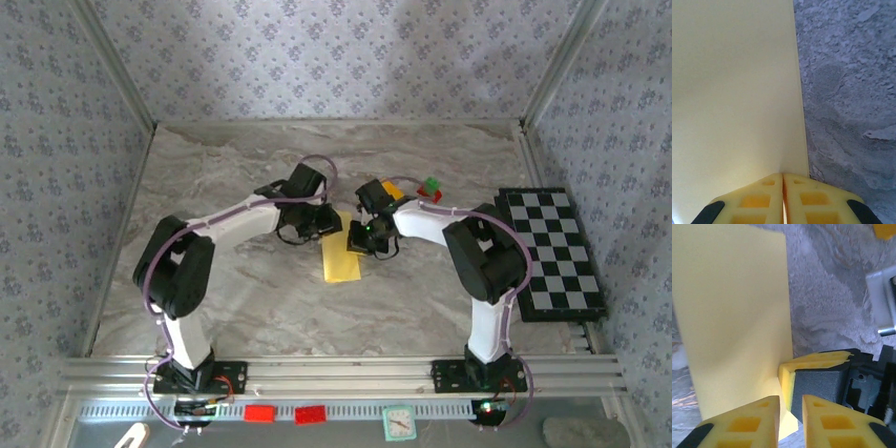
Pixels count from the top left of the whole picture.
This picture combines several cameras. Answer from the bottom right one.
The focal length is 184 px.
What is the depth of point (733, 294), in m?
0.132
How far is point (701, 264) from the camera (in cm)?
11.7
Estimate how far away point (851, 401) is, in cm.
12.3
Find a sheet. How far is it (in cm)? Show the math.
Position in the image: (729, 317)
Edges: (680, 334), (790, 327)
Apparent span = √((790 − 680)² + (334 − 327)²) = 110 px
True span ≈ 8.6 cm
Distance from the camera = focal length × true span ÷ apparent span = 184 × 8.6 ÷ 110 = 14.4 cm
